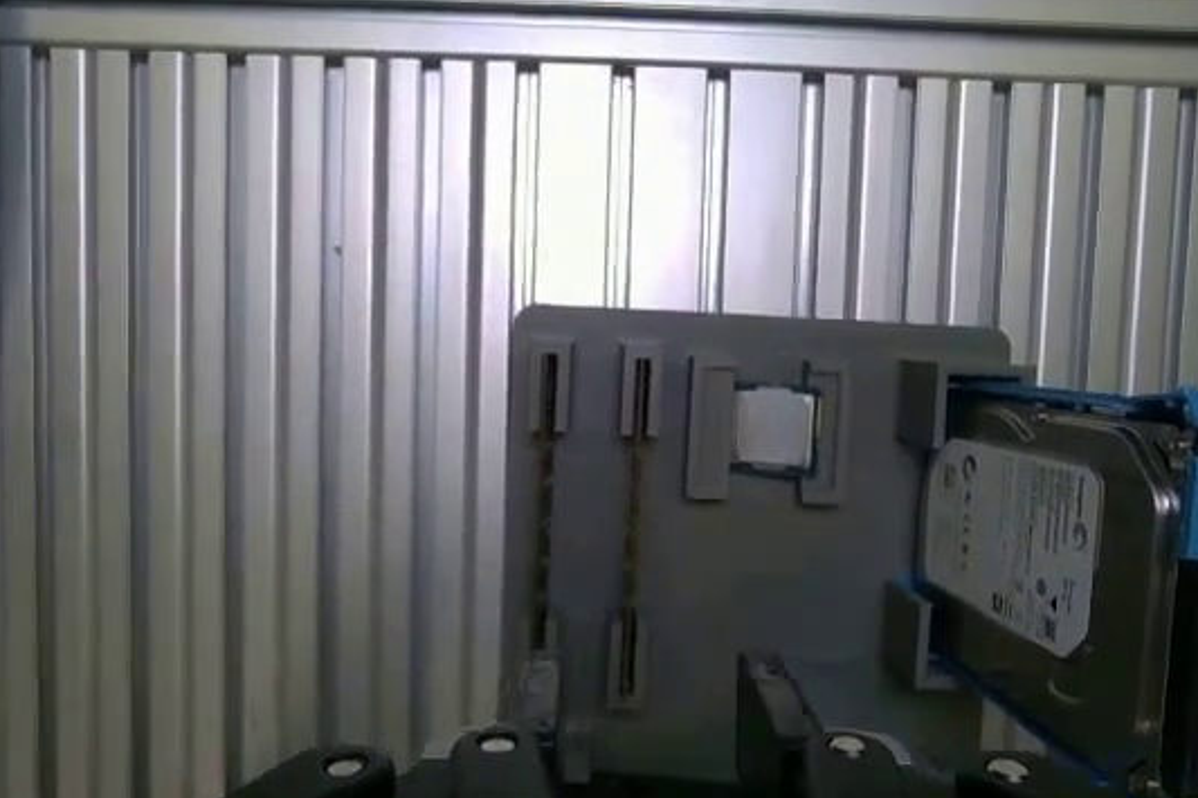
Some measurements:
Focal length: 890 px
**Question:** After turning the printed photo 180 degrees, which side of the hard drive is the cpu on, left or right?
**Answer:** Right

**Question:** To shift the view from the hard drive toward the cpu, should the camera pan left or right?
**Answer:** Left

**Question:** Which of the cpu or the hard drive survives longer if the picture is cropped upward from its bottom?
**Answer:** The cpu

